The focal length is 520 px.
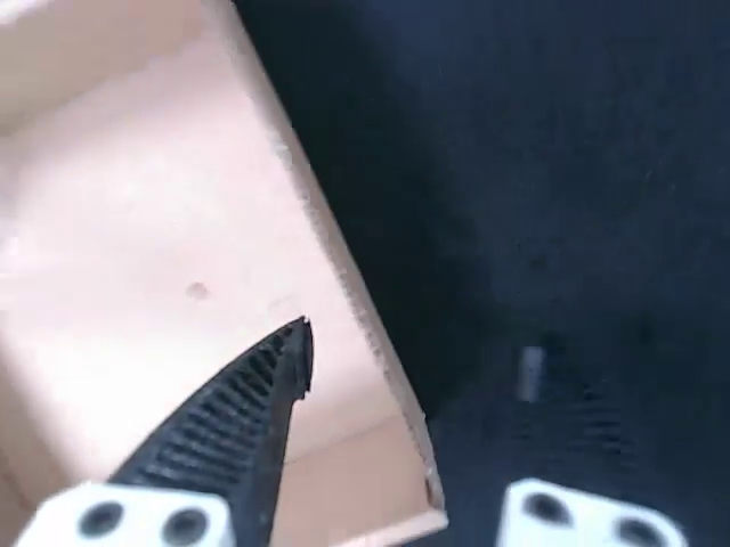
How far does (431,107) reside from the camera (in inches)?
6.26

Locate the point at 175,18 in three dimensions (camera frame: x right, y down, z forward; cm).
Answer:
(-5.2, -7.0, 14.7)

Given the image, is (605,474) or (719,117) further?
(719,117)

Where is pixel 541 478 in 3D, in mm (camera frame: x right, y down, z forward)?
(28, 33, 81)

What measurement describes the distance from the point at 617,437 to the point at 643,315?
0.308 feet

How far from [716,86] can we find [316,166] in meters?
0.122

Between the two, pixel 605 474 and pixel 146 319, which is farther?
pixel 146 319

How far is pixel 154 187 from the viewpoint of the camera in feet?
0.540

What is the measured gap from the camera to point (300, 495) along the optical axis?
167 millimetres

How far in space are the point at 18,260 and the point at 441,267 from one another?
0.140 metres

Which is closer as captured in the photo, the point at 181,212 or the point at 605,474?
the point at 605,474

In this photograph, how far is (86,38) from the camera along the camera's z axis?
14.3 centimetres

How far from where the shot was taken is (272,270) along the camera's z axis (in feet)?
0.552

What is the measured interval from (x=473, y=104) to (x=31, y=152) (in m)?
0.139

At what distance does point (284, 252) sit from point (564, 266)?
0.090 meters

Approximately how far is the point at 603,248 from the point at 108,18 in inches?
6.29

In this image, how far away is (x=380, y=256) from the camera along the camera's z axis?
0.170m

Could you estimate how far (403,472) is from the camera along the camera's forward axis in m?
0.155

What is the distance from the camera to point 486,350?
175mm

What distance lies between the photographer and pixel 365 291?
170 mm

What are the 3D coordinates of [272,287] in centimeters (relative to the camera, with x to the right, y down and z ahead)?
(-2.8, 0.7, 16.9)
